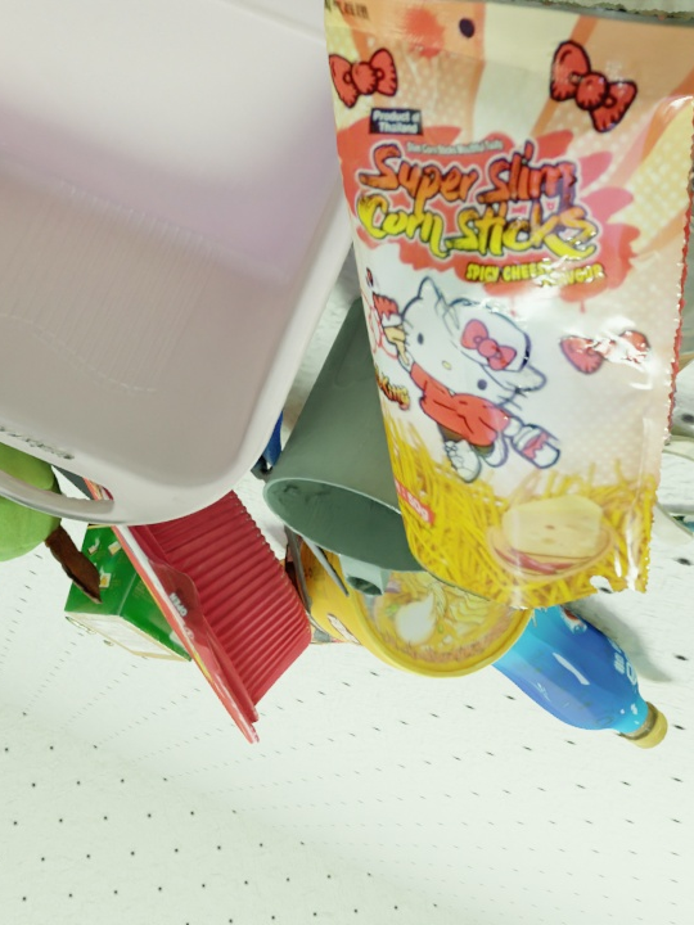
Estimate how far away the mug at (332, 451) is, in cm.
54.4
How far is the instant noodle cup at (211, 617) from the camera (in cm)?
67.1
